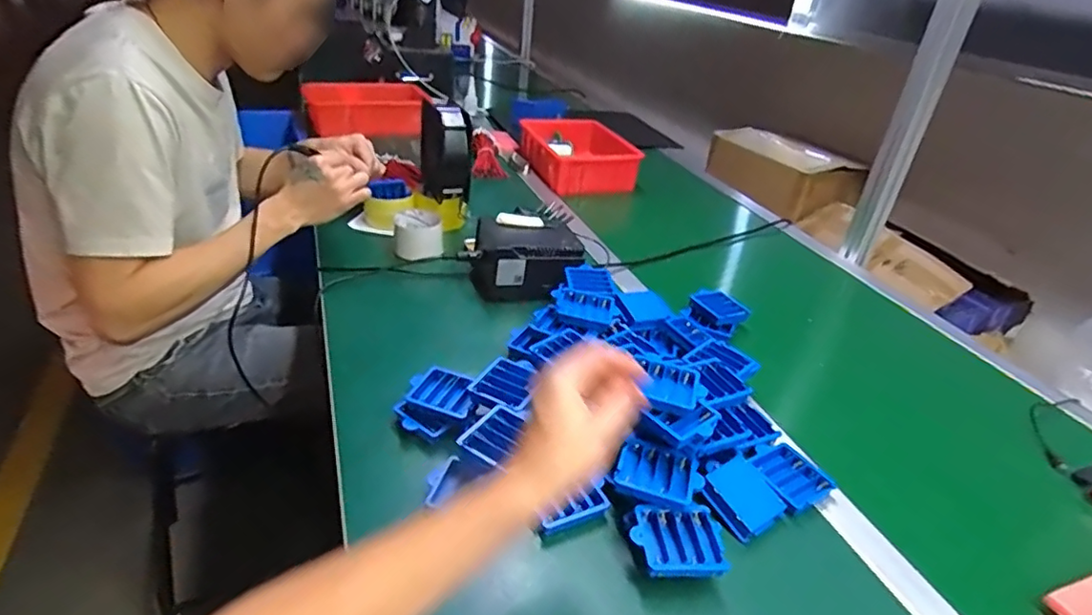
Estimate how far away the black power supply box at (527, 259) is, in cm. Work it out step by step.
Opposite edges: (471, 261), (584, 260)
Physical size ≈ 17.2 cm
Apparent size = √((584 − 471)² + (261 − 260)²) = 113 px
Focal length ≈ 590 px
Depth = focal length × physical size / apparent size = 590 × 17.2 / 113 = 89.8 cm
